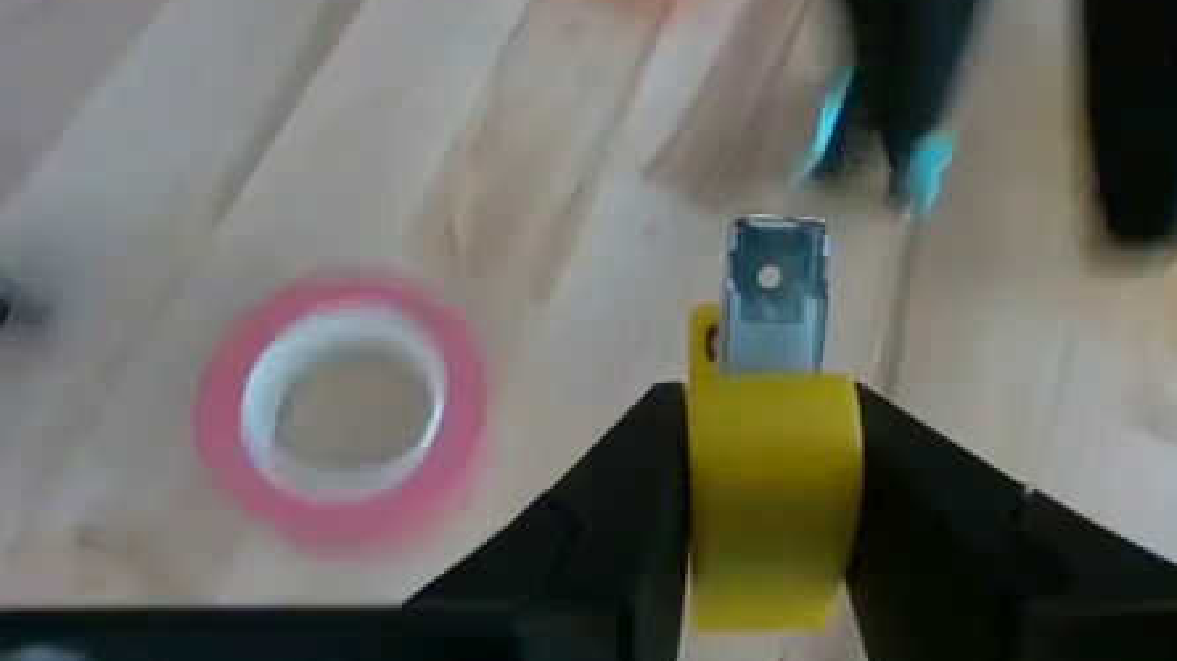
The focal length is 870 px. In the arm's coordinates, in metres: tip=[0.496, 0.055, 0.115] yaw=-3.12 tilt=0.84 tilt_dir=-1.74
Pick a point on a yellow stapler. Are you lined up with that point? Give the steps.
Yellow stapler: pixel (773, 448)
Going straight down, the gripper lands at: (777, 431)
Error right in the image ≈ -0.006 m
Error up in the image ≈ -0.008 m
Image right, in the arm's axes = (cos(yaw), sin(yaw)) = (cos(-3.12), sin(-3.12)) = (-1.000, -0.022)
Image up, in the arm's axes = (-sin(yaw), cos(yaw)) = (0.022, -1.000)
Move = error right × image right + error up × image up = -0.006 × (-1.000, -0.022) + (-0.008) × (0.022, -1.000) = (0.006, 0.008) m
Goal = tip + move = (0.496, 0.055) + (0.006, 0.008) = (0.502, 0.063) m
Distance to move = √(0.006² + 0.008²) = 0.010 m
Lined up (within 0.02 m)? 0.010 < 0.02, so yes
